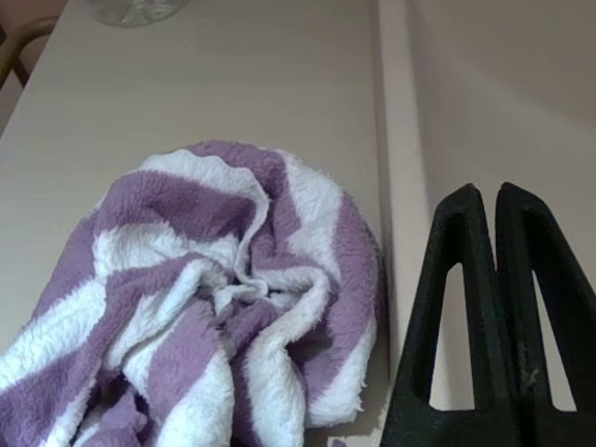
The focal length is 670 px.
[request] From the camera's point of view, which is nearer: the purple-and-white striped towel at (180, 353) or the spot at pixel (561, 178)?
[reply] The purple-and-white striped towel at (180, 353).
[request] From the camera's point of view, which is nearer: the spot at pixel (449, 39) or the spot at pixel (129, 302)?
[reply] The spot at pixel (129, 302).
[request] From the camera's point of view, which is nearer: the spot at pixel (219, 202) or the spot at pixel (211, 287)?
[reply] The spot at pixel (211, 287).
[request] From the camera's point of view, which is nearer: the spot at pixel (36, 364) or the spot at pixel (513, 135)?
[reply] The spot at pixel (36, 364).
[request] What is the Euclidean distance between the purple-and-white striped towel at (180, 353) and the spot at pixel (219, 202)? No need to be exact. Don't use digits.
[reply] Four inches.
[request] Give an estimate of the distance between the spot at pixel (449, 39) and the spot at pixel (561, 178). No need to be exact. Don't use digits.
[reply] Five inches.
